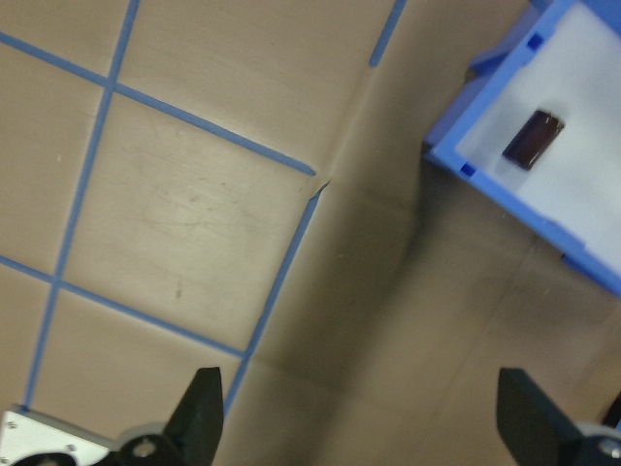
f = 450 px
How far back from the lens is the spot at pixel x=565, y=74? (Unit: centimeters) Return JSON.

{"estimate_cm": 43.6}

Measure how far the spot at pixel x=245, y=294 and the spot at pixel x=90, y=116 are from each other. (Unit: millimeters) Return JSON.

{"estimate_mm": 254}

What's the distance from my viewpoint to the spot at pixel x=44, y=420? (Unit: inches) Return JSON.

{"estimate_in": 22.6}

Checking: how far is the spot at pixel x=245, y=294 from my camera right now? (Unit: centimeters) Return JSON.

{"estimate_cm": 51.7}

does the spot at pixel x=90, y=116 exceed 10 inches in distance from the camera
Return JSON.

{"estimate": true}

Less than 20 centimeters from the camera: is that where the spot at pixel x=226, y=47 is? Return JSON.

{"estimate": false}

